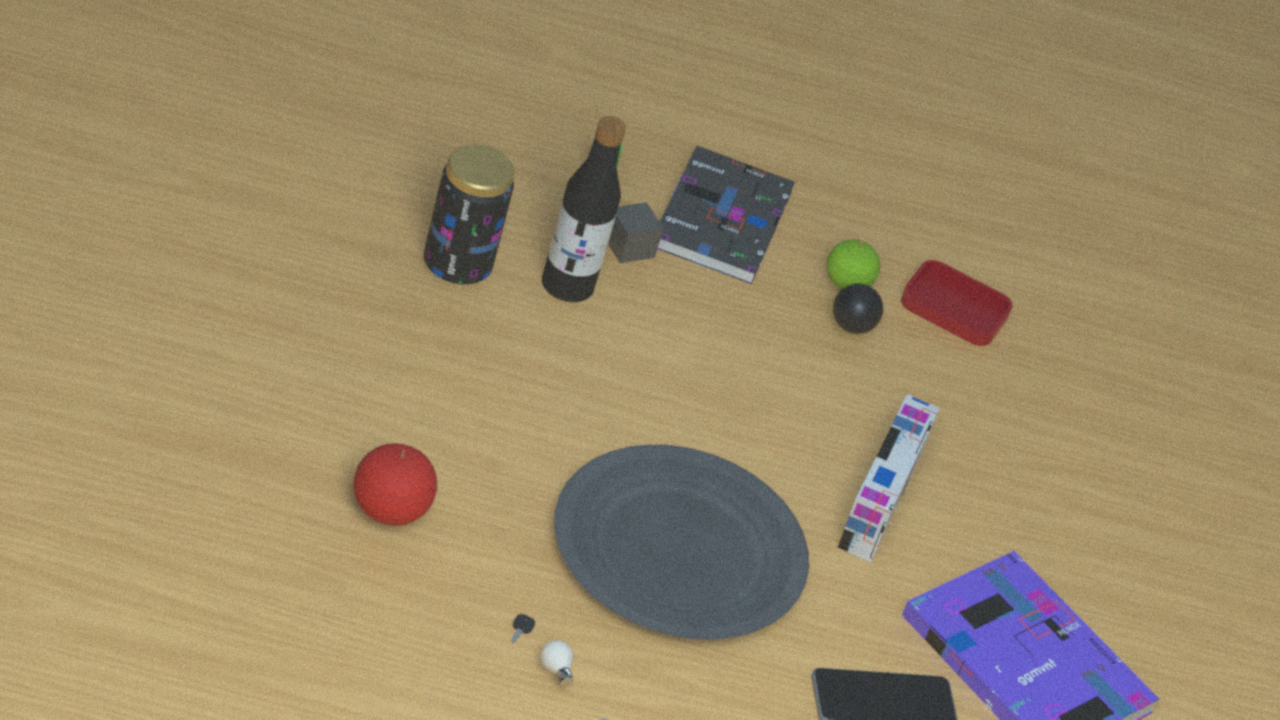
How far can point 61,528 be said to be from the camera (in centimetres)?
319.7

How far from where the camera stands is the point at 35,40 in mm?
3710

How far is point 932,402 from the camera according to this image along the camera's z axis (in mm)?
3604

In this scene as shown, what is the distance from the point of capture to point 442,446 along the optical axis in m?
3.391

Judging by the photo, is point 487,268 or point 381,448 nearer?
point 381,448

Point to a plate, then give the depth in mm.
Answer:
(681,541), 3363 mm

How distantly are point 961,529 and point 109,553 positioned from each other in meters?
0.901

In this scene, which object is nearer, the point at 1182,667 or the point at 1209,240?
the point at 1182,667

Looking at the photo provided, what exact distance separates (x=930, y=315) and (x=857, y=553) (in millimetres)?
396

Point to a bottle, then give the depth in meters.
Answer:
(586, 218), 3.508 meters

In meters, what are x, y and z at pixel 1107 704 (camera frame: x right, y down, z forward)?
(0.470, 0.347, 3.304)

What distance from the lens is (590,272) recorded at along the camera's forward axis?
3.568m

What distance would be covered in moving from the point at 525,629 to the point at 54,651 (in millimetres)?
461

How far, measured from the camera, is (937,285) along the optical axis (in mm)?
3743

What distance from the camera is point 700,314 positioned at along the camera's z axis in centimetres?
362.4

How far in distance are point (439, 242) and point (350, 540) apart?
0.414m

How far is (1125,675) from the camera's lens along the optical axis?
3.339m

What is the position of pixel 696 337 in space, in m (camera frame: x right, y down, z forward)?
(0.062, -0.025, 3.596)

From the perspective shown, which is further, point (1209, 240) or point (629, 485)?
point (1209, 240)
